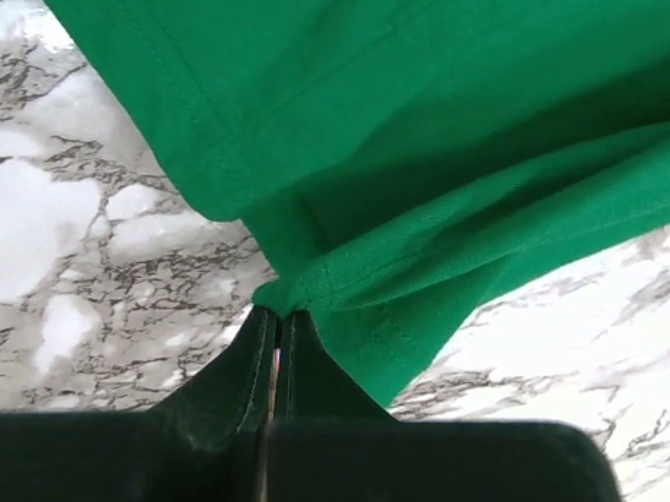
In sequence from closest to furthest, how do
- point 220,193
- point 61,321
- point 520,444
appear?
point 520,444, point 220,193, point 61,321

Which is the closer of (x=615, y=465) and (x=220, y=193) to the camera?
(x=220, y=193)

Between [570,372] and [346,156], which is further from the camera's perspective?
[570,372]

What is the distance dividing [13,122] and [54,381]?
0.104 metres

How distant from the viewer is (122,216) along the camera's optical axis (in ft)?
0.560

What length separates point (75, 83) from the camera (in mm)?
146

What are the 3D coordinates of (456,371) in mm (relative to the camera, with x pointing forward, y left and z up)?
(232, -49, -48)

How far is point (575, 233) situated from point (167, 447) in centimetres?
15.8

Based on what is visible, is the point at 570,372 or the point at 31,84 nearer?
the point at 31,84

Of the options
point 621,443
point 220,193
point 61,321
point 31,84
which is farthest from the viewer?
point 621,443

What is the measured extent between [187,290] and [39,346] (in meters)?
0.059

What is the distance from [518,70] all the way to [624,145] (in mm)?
37

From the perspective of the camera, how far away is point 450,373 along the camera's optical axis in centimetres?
23.2

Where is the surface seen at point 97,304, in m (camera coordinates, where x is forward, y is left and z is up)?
(0.189, 0.081, -0.018)

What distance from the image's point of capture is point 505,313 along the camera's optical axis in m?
0.216

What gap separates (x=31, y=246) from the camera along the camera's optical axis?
17.3 cm

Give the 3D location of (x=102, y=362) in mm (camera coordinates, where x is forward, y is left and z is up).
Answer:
(205, 86, -41)

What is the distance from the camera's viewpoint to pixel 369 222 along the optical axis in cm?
17.5

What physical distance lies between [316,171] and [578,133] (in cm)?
7.8

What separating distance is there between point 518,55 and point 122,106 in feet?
0.363

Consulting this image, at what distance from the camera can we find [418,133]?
0.166 metres

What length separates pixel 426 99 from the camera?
16.2 cm

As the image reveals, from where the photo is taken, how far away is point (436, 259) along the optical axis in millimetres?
167
